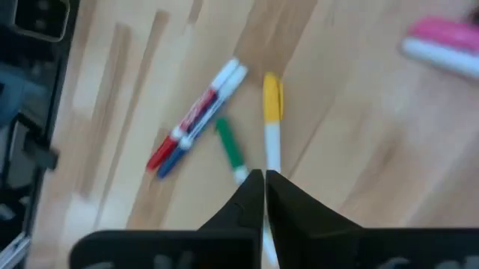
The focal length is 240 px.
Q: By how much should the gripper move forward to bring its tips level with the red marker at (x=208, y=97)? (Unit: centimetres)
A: 10.9 centimetres
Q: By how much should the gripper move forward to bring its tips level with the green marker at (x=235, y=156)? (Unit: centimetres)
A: 9.1 centimetres
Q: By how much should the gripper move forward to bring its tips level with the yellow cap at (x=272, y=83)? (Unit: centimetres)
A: 9.3 centimetres
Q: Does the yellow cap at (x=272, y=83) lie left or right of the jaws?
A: right
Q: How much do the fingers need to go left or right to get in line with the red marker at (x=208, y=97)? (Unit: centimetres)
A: left by 3.8 centimetres
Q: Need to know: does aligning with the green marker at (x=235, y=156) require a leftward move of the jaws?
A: yep
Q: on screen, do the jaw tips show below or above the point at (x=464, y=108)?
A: below
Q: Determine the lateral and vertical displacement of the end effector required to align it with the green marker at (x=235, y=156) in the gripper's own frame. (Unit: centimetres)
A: left by 1.5 centimetres / down by 3.3 centimetres
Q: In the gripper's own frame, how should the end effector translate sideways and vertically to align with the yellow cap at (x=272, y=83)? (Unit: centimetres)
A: right by 1.3 centimetres / up by 2.8 centimetres
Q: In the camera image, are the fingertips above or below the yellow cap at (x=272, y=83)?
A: below
